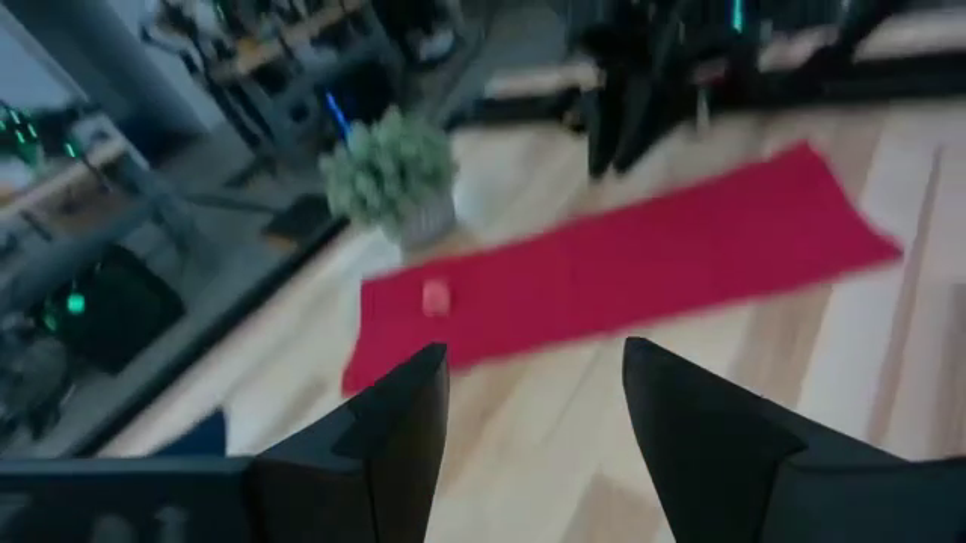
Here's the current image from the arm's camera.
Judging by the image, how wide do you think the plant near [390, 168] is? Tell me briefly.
Close to 14.6cm.
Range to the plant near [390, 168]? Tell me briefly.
Close to 51.5cm.
